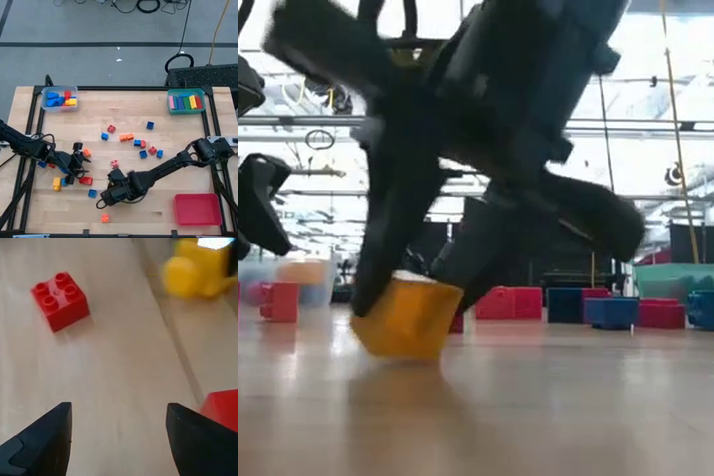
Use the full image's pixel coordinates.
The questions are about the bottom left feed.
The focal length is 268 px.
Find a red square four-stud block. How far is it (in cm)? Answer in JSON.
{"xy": [61, 300], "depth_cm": 18.6}
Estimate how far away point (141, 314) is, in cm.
19.4
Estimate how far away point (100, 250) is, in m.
0.235
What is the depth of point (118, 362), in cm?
17.8
